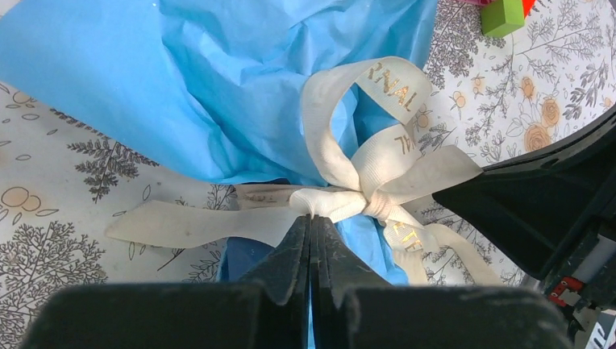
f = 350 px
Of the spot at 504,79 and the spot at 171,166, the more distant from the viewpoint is the spot at 504,79.
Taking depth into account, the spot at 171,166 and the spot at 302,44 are 8 cm apart.
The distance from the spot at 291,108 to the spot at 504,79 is 26 cm.
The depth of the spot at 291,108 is 16 cm.
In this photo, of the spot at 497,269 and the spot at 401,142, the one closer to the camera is the spot at 401,142.
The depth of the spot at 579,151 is 15 cm.
